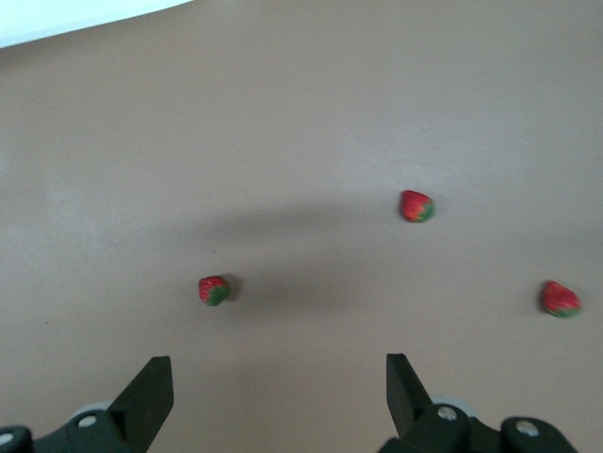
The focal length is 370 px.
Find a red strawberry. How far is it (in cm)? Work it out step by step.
Pixel: (562, 302)
Opposite edges: (552, 315), (567, 288)
Size in pixels = √((567 - 552)² + (315 - 288)²) = 31 px
True size ≈ 3.1 cm
Depth = focal length × true size / size in pixels = 370 × 3.1 / 31 = 37.0 cm
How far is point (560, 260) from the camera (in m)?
0.386
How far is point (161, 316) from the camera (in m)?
0.445
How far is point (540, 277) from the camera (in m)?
0.390
